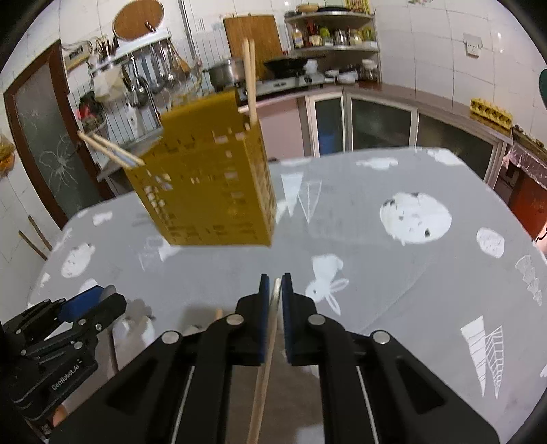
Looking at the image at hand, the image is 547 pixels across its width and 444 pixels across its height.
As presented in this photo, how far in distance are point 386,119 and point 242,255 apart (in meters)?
1.244

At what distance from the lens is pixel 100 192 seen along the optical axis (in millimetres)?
1188

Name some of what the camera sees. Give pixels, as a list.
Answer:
- wooden stick (267, 358)

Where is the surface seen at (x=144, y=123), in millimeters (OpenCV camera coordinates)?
(-885, -688, 1122)

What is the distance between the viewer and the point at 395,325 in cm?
14.6

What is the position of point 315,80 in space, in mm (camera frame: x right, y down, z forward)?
(260, -912, 1088)

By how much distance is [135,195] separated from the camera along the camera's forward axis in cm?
40.8

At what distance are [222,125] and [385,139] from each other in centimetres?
124.7

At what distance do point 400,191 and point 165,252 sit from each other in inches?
13.63

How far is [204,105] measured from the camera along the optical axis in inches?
8.19

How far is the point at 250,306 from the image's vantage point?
0.289 feet

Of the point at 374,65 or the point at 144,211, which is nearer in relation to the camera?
the point at 144,211

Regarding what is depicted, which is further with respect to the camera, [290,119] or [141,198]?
[290,119]

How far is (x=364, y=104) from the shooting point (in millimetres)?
1085

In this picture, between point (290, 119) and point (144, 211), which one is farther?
point (290, 119)

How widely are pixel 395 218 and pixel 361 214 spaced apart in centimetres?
4.6

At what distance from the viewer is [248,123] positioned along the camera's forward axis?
219 mm

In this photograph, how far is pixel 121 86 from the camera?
2.693 ft
